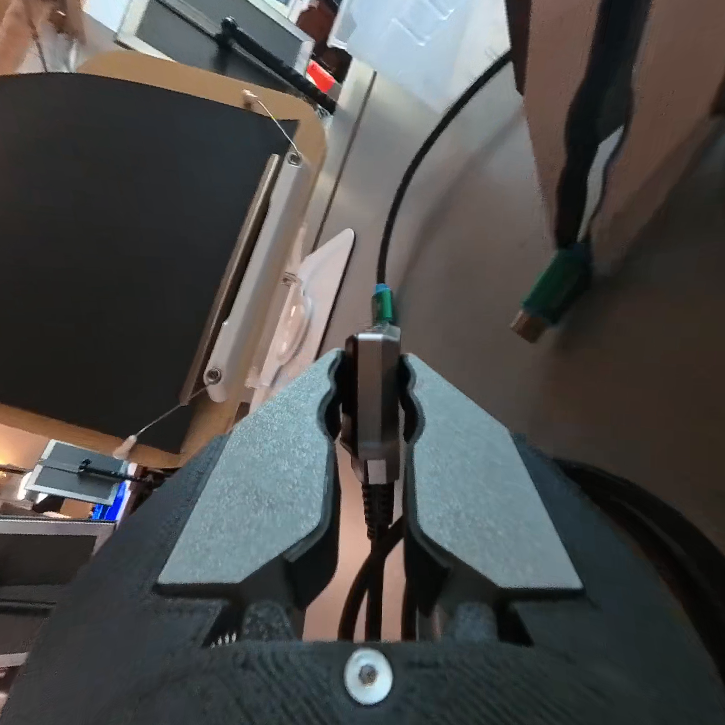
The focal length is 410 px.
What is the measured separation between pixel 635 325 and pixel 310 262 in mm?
430

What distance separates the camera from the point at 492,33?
28.9 cm

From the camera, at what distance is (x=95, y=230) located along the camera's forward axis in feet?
1.12

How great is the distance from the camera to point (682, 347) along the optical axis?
130 millimetres

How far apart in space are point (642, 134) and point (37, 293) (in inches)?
15.59

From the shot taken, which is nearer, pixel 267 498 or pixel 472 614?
pixel 472 614

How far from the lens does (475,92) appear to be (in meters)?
0.29

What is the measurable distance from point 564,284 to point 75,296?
34.5 centimetres

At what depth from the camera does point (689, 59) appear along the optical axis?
0.356 ft

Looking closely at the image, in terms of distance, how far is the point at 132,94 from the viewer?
0.37 m

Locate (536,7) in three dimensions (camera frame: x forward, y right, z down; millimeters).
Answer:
(136, 55, -110)

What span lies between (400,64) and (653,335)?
28.9 centimetres

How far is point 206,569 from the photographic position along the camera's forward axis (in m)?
0.06

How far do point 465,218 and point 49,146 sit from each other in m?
0.36

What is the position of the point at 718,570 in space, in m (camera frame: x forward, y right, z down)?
(0.099, 0.093, 0.054)

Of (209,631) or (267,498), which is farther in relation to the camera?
(267,498)

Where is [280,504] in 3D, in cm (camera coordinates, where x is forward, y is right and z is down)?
(7.5, -1.5, 2.7)

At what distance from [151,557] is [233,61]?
1.00 meters

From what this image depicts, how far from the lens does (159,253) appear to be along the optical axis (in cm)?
33.3

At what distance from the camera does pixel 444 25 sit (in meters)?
0.29
